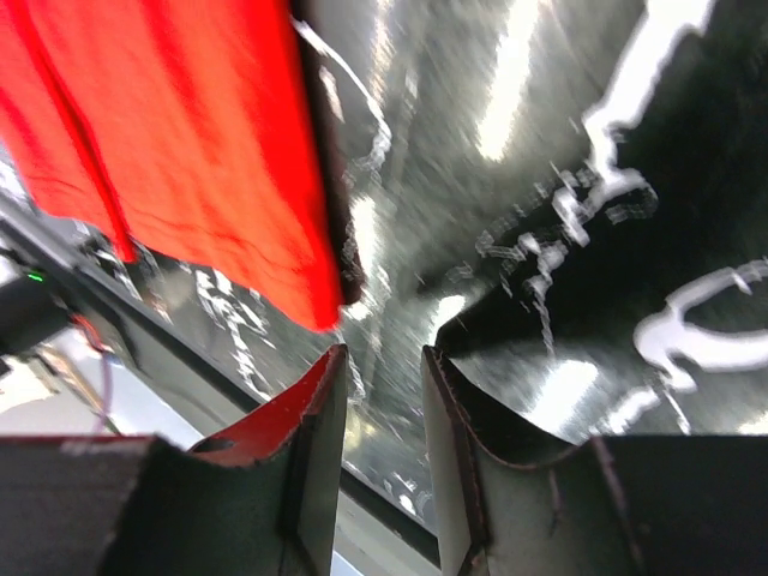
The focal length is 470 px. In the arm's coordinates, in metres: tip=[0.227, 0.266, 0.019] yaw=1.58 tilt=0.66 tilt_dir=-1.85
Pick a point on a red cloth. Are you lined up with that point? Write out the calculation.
Red cloth: pixel (156, 126)
Spot straight below the gripper: (404, 333)
Error right in the image: about -0.097 m
Error up in the image: about 0.053 m
Image right, in the arm's axes = (cos(yaw), sin(yaw)) = (cos(1.58), sin(1.58)) = (-0.009, 1.000)
Image up, in the arm's axes = (-sin(yaw), cos(yaw)) = (-1.000, -0.009)
Move = error right * image right + error up * image up = -0.097 * (-0.009, 1.000) + 0.053 * (-1.000, -0.009) = (-0.052, -0.097) m
New position = tip + move = (0.227, 0.266) + (-0.052, -0.097) = (0.175, 0.169) m
Distance to move = sqrt((-0.052)^2 + (-0.097)^2) = 0.110 m
Lined up (within 0.02 m)? 0.110 >= 0.02, so no
